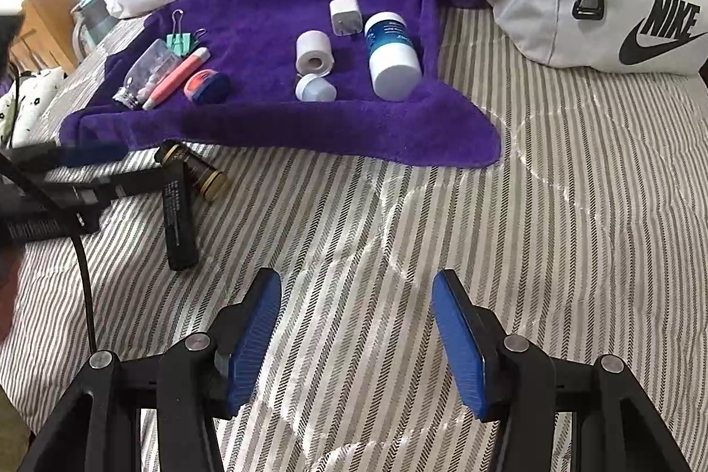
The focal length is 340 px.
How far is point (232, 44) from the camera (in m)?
0.32
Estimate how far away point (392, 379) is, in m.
0.15
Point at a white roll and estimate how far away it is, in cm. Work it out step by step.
Pixel: (314, 57)
Edge pixels: (296, 53), (332, 53)
Span in the image = 332 − 296 = 36 px
Physical span ≈ 2.8 cm
Depth = focal length × physical span / span in the image = 340 × 2.8 / 36 = 26.4 cm
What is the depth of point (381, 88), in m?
0.23
